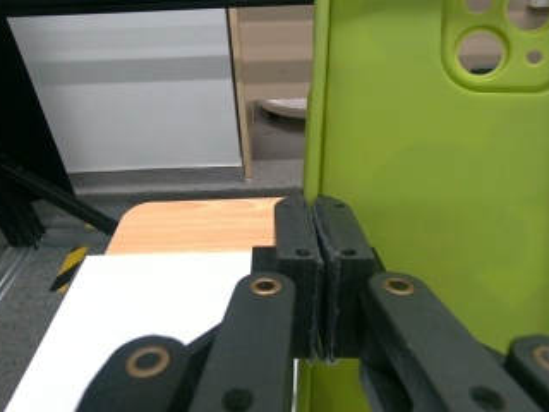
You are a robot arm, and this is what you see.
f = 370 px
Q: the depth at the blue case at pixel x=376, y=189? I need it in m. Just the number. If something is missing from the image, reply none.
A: none
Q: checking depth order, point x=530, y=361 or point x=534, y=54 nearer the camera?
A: point x=530, y=361
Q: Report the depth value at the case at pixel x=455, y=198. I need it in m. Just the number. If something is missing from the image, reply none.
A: 0.151
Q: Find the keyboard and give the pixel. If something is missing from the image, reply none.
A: none
